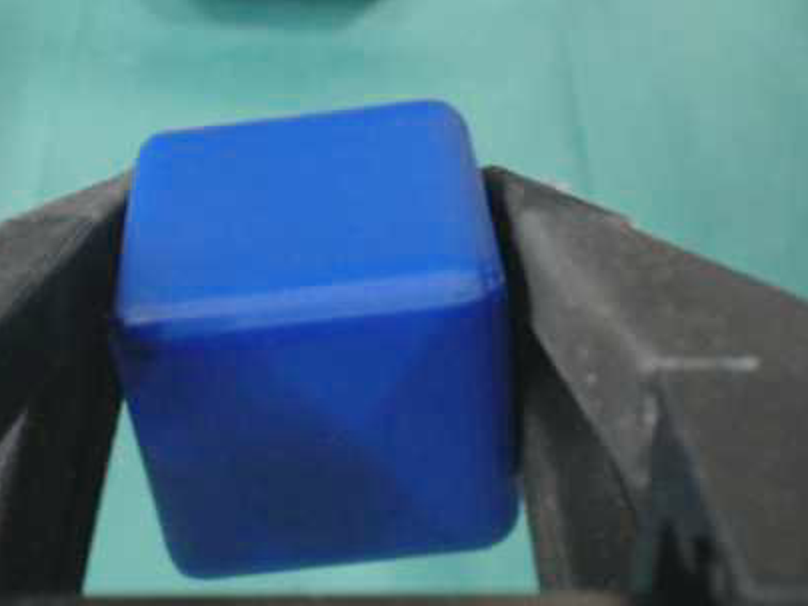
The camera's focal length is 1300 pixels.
the blue block at (313, 331) depth estimate ... 5 inches
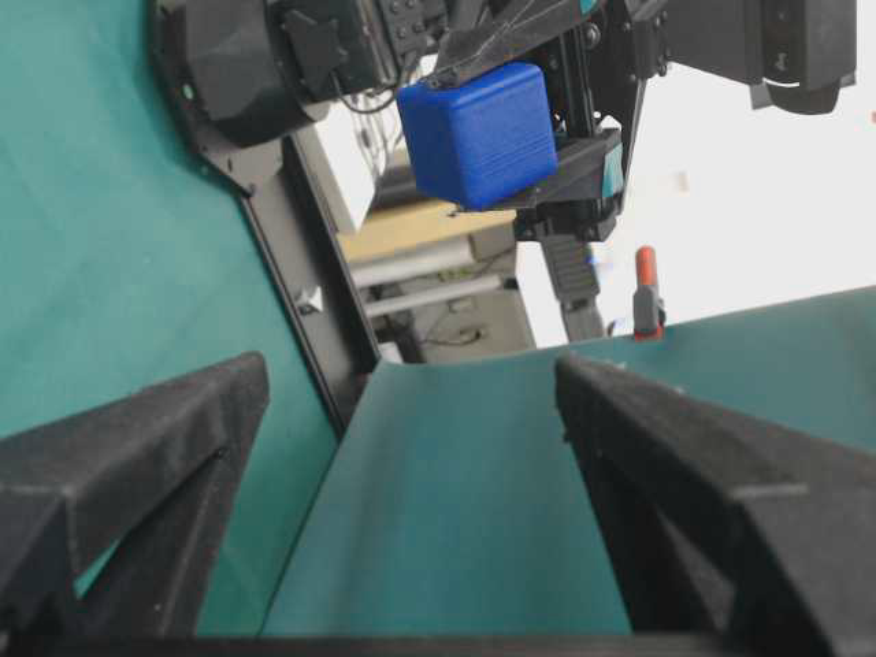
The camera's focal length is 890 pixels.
the blue block at (479, 136) depth estimate ... 12 inches
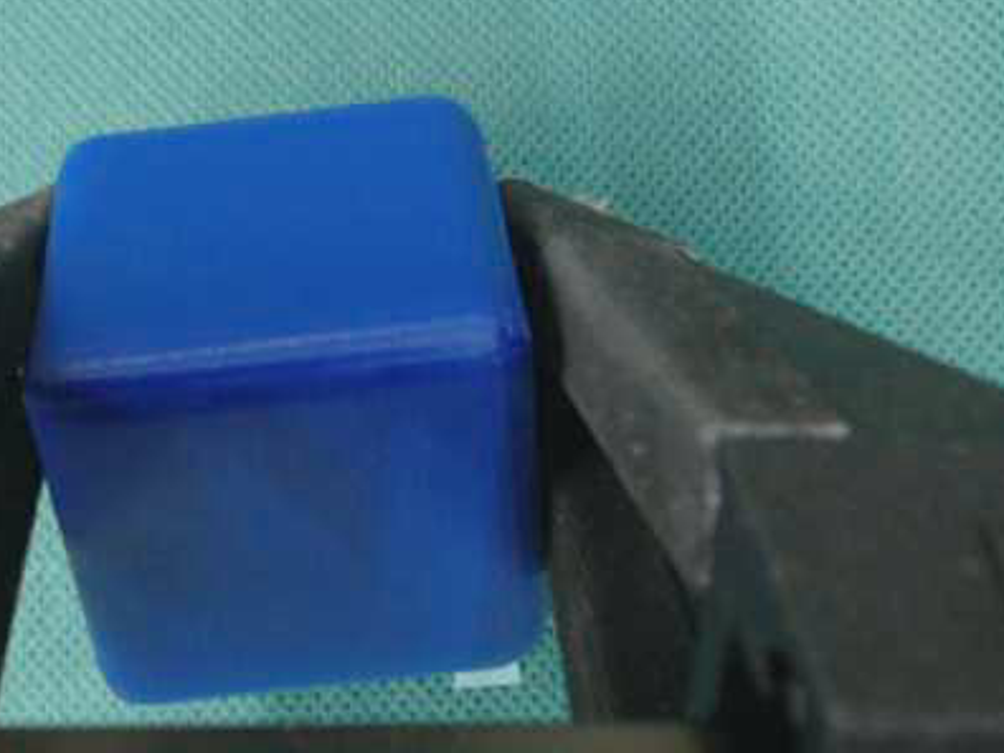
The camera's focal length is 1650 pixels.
the blue block at (285, 396) depth estimate ... 5 inches
